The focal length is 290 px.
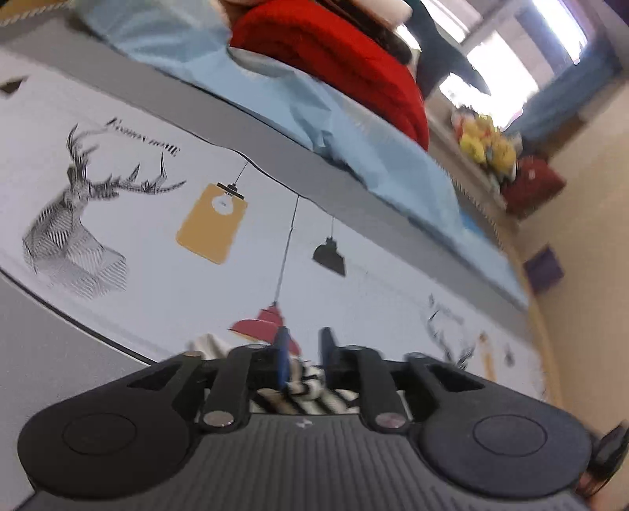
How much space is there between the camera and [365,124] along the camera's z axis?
0.58m

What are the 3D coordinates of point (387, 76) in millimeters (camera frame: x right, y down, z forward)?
(171, -406, 523)

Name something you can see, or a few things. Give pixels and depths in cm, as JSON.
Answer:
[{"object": "pale mat", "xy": [157, 256], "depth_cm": 26.3}]

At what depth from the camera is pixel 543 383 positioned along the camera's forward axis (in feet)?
2.35

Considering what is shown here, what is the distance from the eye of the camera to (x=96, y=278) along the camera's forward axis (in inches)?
8.37

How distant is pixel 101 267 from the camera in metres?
0.22

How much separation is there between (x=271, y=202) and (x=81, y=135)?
288mm

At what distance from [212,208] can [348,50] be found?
17.74 inches

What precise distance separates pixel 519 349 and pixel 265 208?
2.794ft

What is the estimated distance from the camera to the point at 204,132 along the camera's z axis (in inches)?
15.96

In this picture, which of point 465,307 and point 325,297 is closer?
point 325,297

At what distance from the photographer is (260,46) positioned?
19.70 inches

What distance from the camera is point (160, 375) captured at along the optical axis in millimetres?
77

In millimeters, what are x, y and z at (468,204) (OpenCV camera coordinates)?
(715, -266, 1145)

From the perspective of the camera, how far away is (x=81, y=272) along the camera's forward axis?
0.20 m

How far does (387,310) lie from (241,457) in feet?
1.32

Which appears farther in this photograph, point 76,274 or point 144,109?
point 144,109

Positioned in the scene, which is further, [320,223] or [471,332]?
[471,332]
